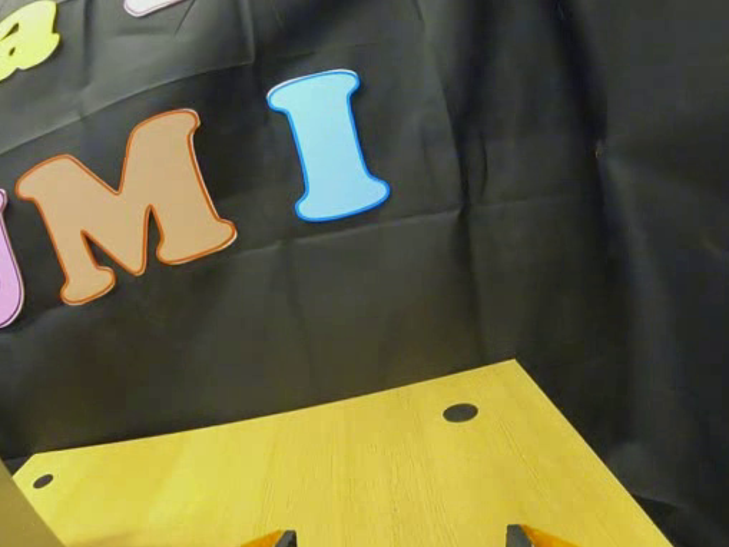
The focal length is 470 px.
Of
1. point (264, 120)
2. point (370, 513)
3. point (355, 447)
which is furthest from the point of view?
point (264, 120)

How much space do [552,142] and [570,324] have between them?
1.380ft

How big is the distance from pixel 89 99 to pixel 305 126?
17.71 inches

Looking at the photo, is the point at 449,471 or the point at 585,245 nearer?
the point at 449,471

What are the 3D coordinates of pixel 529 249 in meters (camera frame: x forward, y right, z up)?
(0.870, 0.313, 0.063)

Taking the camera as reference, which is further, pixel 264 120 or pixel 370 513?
pixel 264 120

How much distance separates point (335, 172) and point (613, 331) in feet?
2.23

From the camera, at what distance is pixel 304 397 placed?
0.89m

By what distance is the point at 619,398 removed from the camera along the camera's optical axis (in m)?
0.95

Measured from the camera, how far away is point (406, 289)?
866 mm

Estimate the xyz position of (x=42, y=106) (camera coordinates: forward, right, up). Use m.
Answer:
(0.751, -0.656, 0.445)

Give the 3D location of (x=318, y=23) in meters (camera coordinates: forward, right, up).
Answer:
(0.784, -0.090, 0.555)

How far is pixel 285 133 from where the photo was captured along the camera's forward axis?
808mm

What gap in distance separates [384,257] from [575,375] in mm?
504

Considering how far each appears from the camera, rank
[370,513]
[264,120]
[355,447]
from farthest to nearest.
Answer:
[264,120]
[355,447]
[370,513]

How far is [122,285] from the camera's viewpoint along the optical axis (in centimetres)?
81.9

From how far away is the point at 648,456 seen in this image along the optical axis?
87.3 centimetres

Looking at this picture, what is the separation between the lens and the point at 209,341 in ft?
2.80

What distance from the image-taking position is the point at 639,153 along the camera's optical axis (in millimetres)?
762

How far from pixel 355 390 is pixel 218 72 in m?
0.75

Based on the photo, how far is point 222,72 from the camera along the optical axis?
781 mm

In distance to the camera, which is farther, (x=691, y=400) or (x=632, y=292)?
(x=632, y=292)

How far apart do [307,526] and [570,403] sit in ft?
2.27
